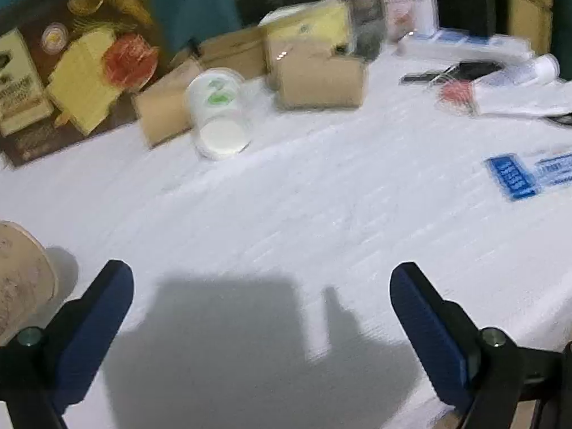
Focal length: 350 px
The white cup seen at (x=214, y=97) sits 34.2 cm from the camera.
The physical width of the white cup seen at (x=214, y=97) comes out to 5.6 cm.
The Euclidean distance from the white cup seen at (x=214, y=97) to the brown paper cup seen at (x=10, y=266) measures 24.3 cm.
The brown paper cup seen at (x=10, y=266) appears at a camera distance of 18.1 cm.
